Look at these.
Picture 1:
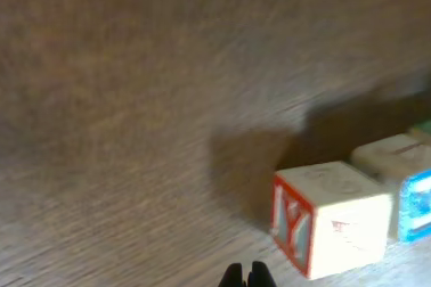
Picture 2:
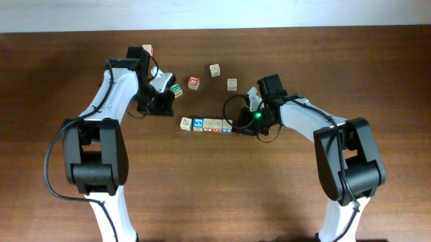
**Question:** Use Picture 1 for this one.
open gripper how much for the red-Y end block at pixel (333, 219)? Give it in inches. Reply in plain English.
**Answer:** Somewhere near 1.9 inches.

